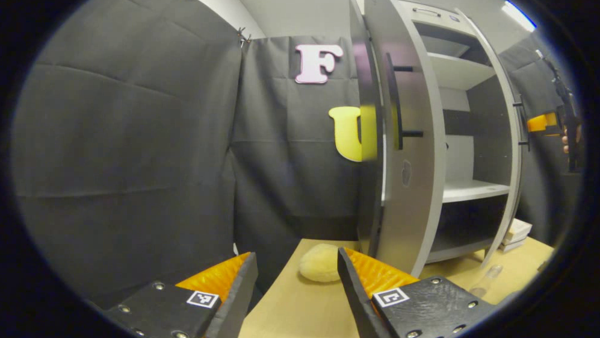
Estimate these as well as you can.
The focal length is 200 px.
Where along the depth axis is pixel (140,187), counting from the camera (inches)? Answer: About 19.3 inches.
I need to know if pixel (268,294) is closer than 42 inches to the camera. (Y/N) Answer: Y
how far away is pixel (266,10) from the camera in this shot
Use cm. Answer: Estimated at 175.0 centimetres.
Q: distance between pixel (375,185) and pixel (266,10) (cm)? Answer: Looks like 290.4 centimetres.
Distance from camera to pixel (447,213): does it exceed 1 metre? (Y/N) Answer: N
